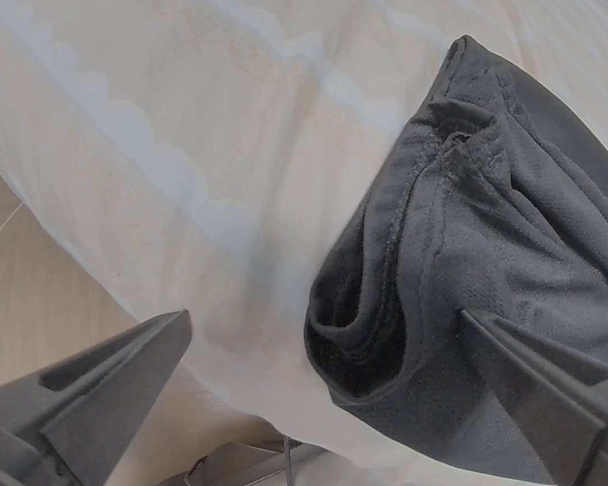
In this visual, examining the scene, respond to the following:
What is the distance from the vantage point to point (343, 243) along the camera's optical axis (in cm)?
10.1

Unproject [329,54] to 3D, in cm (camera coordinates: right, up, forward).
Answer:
(1.1, 8.5, 11.6)

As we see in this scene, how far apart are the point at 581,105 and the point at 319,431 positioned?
281 millimetres

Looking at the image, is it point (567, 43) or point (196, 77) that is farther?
point (567, 43)

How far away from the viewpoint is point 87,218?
0.307 ft

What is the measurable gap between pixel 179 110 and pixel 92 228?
0.176ft

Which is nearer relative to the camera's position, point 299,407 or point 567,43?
point 299,407

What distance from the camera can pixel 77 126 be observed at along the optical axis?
0.297 ft

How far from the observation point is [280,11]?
0.381ft

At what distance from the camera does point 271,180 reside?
9.9 cm

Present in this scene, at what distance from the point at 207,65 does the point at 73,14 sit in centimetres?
8.5

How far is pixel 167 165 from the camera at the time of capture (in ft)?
0.309

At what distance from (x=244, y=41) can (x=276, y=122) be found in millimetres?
46

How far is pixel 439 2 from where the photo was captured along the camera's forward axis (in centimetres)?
14.7

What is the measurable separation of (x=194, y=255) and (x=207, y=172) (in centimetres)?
2.8

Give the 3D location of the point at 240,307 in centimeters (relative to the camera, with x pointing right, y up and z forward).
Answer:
(-2.0, -2.1, 9.6)

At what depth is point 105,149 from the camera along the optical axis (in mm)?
92

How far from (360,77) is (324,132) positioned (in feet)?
0.122

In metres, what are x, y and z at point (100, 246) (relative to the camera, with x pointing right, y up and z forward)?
(-0.073, -0.004, 0.095)

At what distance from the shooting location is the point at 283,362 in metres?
0.101

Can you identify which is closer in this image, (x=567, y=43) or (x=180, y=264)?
(x=180, y=264)
